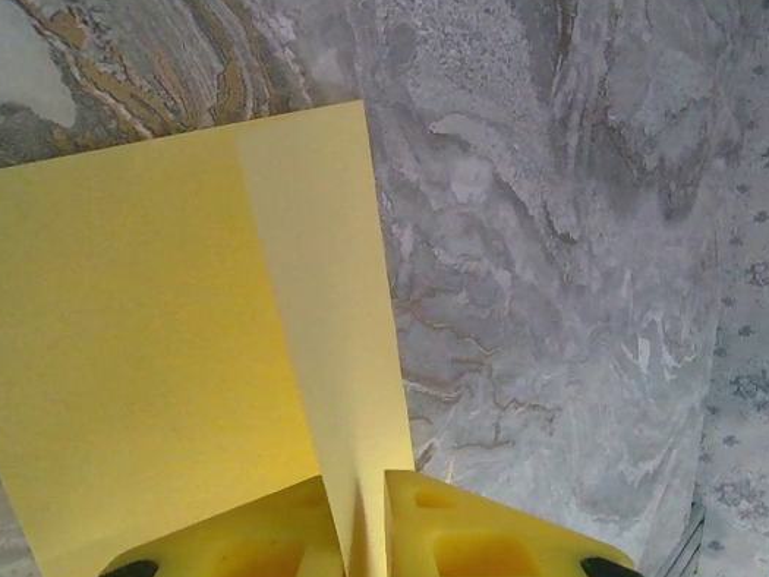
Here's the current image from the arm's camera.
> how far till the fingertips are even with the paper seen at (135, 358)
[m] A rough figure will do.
About 0.02 metres
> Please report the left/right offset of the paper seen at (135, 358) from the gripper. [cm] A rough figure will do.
4 centimetres to the left
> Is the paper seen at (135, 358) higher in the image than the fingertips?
Yes
